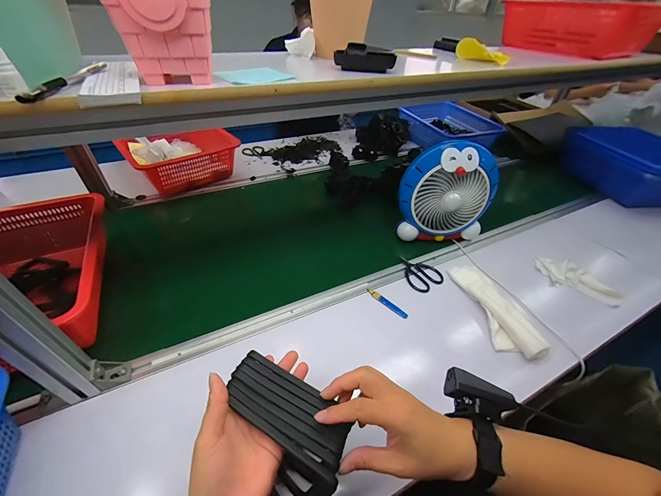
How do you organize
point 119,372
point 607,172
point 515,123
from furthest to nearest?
1. point 515,123
2. point 607,172
3. point 119,372

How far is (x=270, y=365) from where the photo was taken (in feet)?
1.117

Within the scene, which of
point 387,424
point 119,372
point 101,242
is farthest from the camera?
point 101,242

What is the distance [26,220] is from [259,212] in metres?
0.580

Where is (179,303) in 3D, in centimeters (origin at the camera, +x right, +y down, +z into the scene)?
(-52.8, 19.3, 99.8)

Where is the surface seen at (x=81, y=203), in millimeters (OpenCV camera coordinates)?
(-561, -101, 642)

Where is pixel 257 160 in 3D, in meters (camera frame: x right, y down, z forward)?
(-0.267, -0.320, 1.042)

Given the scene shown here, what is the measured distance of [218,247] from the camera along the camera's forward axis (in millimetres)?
1040

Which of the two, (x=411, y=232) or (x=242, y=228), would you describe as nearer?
(x=411, y=232)

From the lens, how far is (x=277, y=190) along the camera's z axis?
98.9 cm

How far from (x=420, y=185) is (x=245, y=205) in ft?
2.036

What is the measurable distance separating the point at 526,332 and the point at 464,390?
286mm

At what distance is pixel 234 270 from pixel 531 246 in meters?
1.002

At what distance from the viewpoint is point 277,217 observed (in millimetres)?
1047

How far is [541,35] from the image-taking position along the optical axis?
33.49 inches

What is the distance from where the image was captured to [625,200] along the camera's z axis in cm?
93.5

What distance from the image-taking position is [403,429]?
0.889 feet

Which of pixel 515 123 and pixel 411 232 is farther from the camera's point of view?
pixel 515 123

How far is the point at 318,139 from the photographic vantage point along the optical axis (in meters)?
1.208

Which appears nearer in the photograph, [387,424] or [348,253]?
[387,424]

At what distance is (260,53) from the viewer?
0.620 m

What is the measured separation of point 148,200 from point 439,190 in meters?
0.807

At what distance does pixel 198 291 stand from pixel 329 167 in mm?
656
